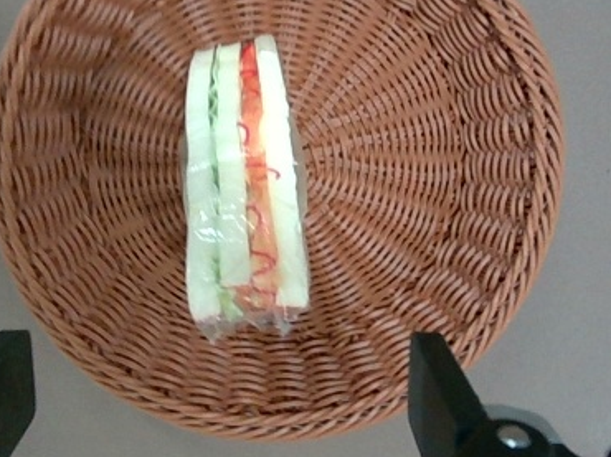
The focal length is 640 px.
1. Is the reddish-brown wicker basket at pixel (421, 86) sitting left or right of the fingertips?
The reddish-brown wicker basket at pixel (421, 86)? right.
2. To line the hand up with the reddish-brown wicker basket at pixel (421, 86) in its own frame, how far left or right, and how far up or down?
Move 9.7 cm to the right and 4.7 cm up.
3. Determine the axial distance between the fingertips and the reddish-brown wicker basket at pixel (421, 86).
Around 20.7 cm to go.
